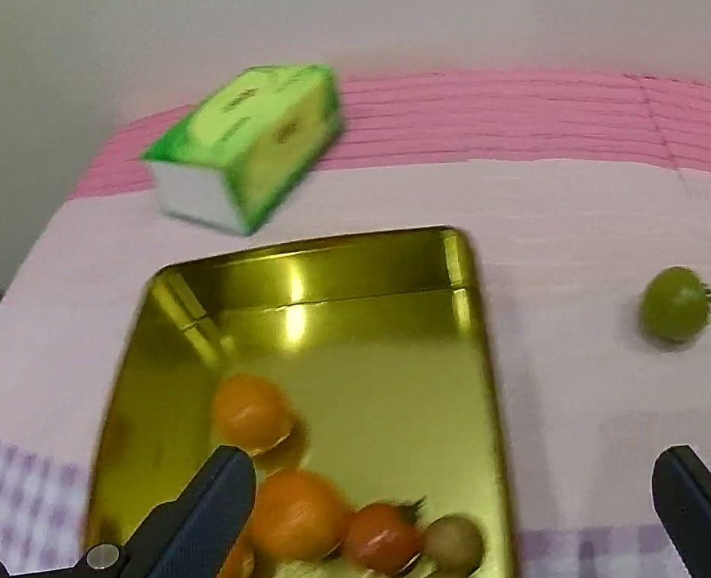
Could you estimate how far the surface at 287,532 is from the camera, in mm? ~176 mm.
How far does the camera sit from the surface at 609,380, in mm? ~212 mm.
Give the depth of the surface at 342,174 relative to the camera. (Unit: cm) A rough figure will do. ~37 cm.
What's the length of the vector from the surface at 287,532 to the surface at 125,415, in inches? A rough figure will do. ~4 in.
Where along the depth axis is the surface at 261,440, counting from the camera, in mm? ~218 mm.
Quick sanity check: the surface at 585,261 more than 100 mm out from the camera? Yep.
